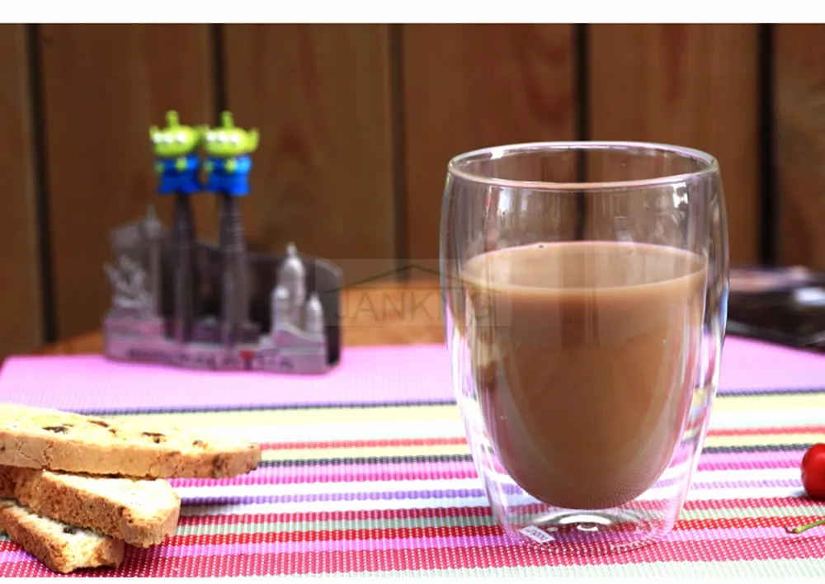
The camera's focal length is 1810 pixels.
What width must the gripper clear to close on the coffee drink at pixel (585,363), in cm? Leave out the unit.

6.7

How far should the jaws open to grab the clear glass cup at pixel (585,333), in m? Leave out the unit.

0.083

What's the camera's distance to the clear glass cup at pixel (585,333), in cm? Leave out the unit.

53.2

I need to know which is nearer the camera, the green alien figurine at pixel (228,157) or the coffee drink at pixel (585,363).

coffee drink

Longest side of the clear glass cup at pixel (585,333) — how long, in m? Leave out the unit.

0.123

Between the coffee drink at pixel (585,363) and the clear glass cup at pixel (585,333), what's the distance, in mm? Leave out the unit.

9

